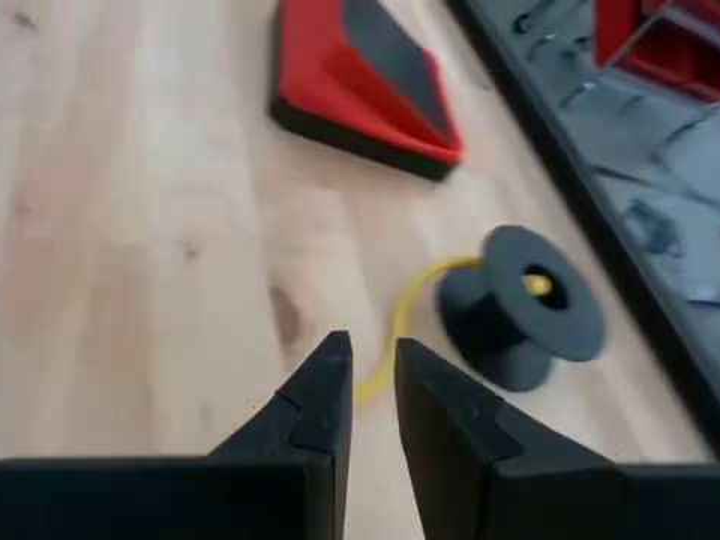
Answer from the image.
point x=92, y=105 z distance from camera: 19.3 centimetres
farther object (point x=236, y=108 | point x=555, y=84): Point x=555, y=84
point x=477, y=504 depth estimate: 6.4 centimetres
